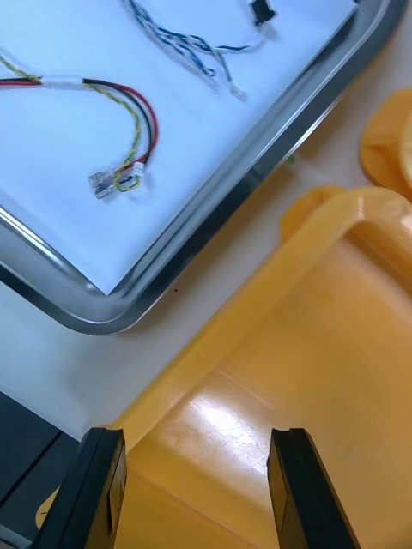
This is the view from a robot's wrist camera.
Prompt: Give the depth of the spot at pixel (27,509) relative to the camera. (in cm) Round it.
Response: about 33 centimetres

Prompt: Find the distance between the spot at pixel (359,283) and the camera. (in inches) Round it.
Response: about 9 inches

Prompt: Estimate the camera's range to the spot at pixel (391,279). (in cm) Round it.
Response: about 22 centimetres

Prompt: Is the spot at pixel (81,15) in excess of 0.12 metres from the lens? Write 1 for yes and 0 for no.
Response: 1

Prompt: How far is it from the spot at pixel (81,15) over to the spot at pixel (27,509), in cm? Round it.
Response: about 41 centimetres

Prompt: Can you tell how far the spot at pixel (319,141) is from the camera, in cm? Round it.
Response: about 19 centimetres

